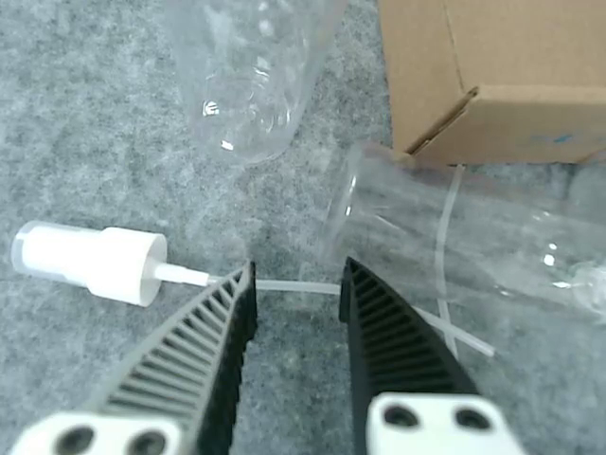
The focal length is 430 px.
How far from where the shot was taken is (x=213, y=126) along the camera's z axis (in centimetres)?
17.8

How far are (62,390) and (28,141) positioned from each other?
98 mm

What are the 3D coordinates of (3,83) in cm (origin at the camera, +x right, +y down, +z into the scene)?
(-12.5, -6.1, 17.9)

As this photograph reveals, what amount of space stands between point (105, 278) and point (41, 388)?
5.1cm

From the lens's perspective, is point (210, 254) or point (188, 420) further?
point (210, 254)

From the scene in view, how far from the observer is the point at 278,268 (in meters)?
0.167

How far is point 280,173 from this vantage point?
17.6 cm

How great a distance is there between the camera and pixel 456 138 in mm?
147

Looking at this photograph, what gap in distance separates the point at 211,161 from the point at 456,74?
9.8 centimetres

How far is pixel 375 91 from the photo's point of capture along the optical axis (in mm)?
188

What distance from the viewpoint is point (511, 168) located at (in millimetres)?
180

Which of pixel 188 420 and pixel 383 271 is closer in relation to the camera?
pixel 188 420

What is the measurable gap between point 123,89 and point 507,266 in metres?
0.171

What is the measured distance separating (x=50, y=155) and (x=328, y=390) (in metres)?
0.143

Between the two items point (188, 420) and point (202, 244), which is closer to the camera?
point (188, 420)

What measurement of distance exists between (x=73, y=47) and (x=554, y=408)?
242 millimetres

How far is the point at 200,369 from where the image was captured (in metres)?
0.091

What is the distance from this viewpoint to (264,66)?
18.3 cm

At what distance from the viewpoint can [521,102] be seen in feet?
0.400

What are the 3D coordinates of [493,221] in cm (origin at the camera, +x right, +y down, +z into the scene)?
(7.5, -0.3, 16.7)

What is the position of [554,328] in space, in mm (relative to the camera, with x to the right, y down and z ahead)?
(97, 38, 164)
